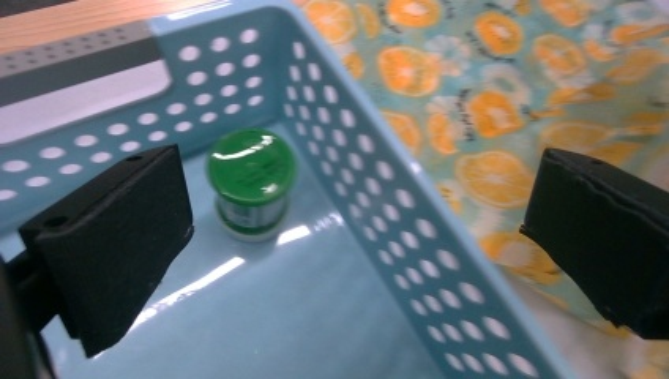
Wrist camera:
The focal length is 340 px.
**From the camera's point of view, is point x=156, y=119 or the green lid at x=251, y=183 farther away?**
point x=156, y=119

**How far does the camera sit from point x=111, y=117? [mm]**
about 164 mm

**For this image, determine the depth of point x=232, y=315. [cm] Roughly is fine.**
about 18 cm

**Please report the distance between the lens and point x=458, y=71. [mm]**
about 274 mm

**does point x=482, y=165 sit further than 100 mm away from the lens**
yes

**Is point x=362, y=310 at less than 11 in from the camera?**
yes

